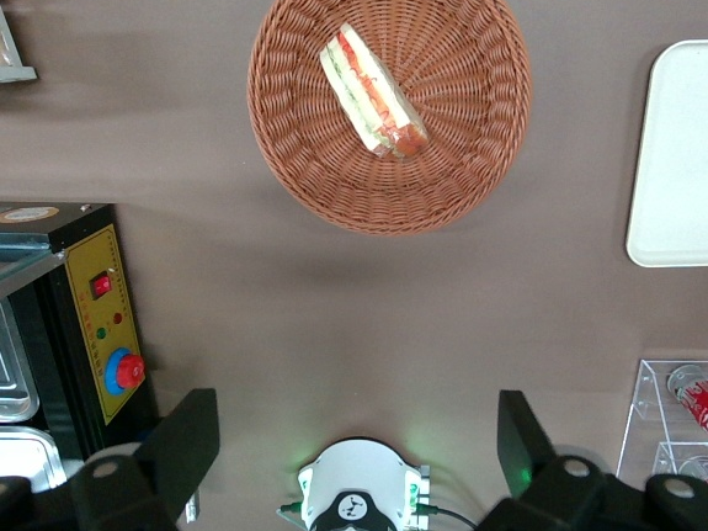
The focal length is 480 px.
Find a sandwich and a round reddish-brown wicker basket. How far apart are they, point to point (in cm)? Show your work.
Sandwich: at (368, 94), depth ≈ 44.7 cm
Round reddish-brown wicker basket: at (468, 53), depth ≈ 51.2 cm
Difference in the image plane ≈ 12.2 cm
Depth difference = 51.2 - 44.7 = 6.5 cm
Straight-line distance = sqrt(difference in the image plane^2 + depth difference^2) = sqrt(12.2^2 + 6.5^2) = 13.8 cm
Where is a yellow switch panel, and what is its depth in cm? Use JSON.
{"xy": [99, 324], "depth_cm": 56.7}
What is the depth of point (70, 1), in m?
0.515
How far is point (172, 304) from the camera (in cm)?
64.4
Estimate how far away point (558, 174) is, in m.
0.571
